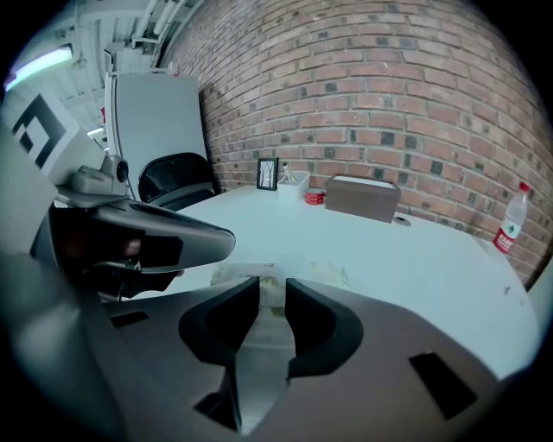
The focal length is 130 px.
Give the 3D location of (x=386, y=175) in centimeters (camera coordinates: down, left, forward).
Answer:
(-13.6, -36.1, 33.9)

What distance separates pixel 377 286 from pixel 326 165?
419 mm

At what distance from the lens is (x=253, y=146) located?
0.599 m

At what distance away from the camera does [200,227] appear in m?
0.092

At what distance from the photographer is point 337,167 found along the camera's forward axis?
429mm

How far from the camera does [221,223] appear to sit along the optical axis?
36.9 centimetres

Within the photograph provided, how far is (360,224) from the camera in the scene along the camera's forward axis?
11.95 inches

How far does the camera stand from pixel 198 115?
61.1 centimetres

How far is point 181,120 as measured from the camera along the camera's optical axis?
1.788 ft

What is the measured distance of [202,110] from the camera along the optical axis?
2.256 feet

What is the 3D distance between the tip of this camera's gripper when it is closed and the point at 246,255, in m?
0.154

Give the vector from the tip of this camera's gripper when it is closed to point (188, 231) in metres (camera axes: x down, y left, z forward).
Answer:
(-0.044, 0.051, -0.030)

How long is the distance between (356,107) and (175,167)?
83.9 cm

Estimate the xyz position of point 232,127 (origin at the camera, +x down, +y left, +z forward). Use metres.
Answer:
(-0.500, 0.242, 0.619)

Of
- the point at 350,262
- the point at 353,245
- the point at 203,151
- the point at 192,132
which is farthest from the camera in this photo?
the point at 203,151

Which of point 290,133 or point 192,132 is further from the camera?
point 192,132

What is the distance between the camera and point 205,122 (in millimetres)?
722

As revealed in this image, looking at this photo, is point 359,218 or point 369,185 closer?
point 369,185

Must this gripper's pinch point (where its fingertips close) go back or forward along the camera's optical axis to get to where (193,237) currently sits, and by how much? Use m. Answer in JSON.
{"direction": "back", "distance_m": 0.028}

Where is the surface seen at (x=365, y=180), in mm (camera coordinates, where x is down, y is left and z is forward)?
(-117, -288, 360)

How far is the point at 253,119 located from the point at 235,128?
0.458ft

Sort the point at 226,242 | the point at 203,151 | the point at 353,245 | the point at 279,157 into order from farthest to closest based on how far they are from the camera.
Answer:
the point at 203,151, the point at 279,157, the point at 353,245, the point at 226,242

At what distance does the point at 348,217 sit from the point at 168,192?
0.819 meters

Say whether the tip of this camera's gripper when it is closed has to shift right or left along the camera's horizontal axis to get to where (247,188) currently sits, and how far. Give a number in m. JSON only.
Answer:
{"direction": "left", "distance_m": 0.141}

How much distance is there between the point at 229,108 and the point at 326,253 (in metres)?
0.824

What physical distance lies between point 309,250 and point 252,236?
0.444 feet

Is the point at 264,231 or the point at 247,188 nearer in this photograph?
the point at 264,231
